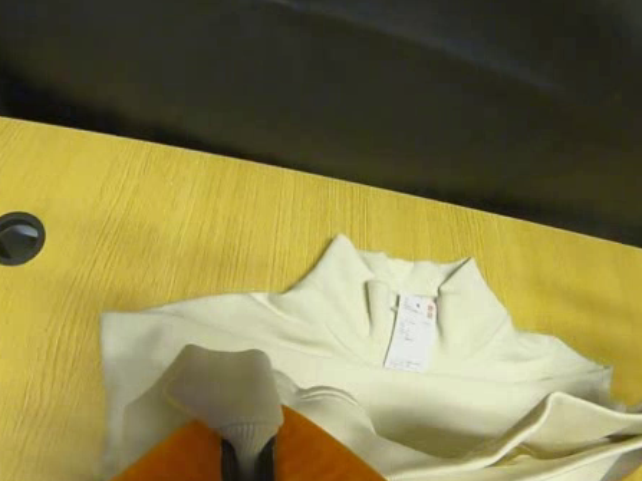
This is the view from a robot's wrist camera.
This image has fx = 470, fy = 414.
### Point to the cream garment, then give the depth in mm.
(427, 381), 326mm

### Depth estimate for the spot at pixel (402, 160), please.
Approx. 413mm

